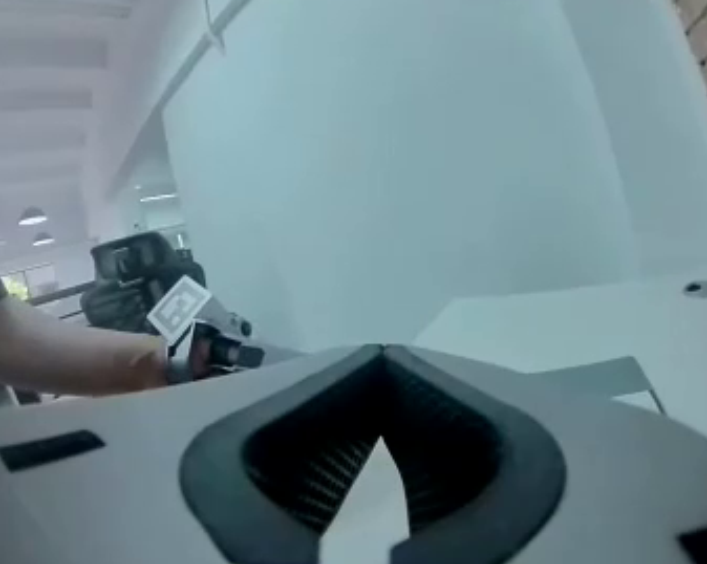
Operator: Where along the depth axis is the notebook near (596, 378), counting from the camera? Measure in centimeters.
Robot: 32.5 centimeters
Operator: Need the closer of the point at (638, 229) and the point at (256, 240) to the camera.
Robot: The point at (638, 229)
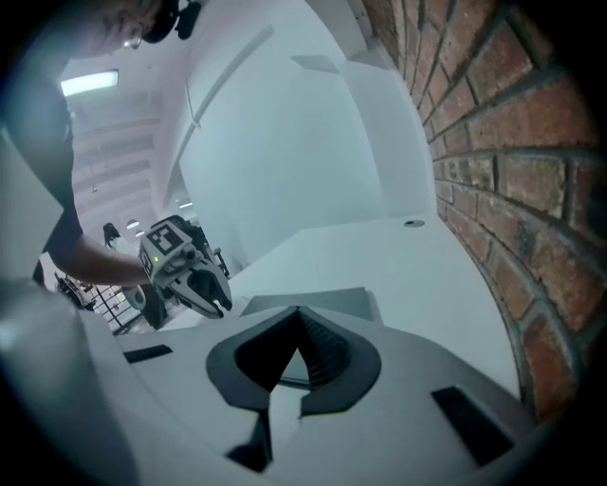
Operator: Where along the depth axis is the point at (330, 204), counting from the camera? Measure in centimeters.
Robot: 68.8 centimeters
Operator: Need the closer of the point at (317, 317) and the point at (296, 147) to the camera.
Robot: The point at (317, 317)
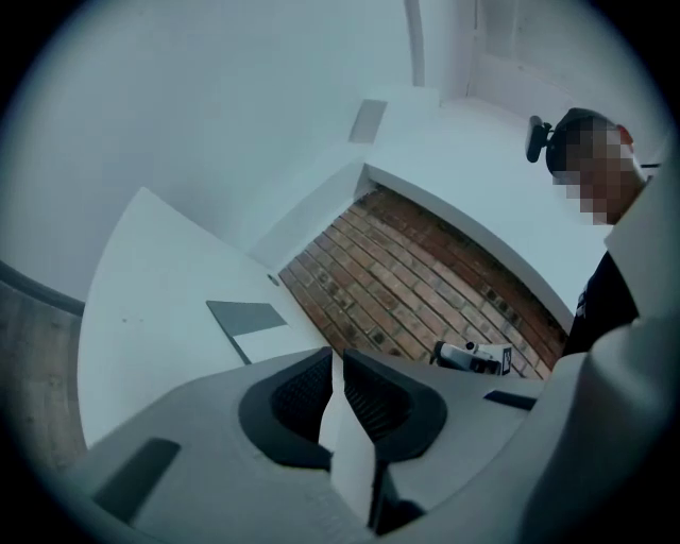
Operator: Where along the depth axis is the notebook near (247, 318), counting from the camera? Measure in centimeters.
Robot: 28.2 centimeters
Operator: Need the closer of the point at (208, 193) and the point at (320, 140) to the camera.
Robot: The point at (208, 193)
